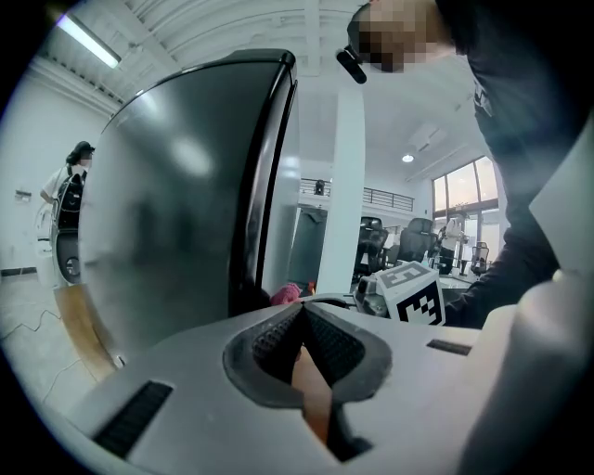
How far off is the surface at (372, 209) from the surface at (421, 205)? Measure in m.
approx. 2.54 m
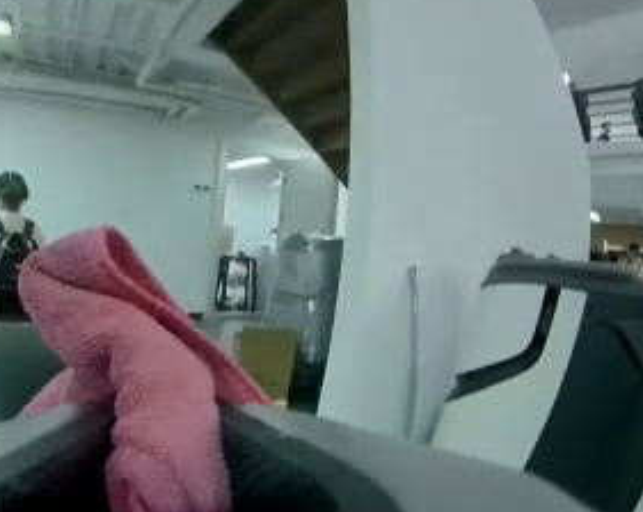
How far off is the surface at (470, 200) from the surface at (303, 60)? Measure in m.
approx. 1.52 m
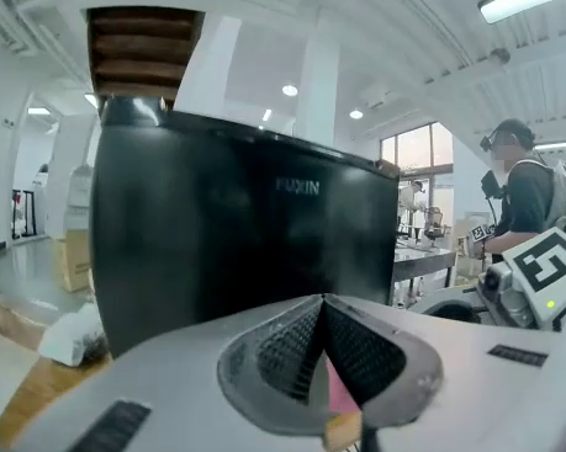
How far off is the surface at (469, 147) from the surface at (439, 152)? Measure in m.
approx. 2.73 m
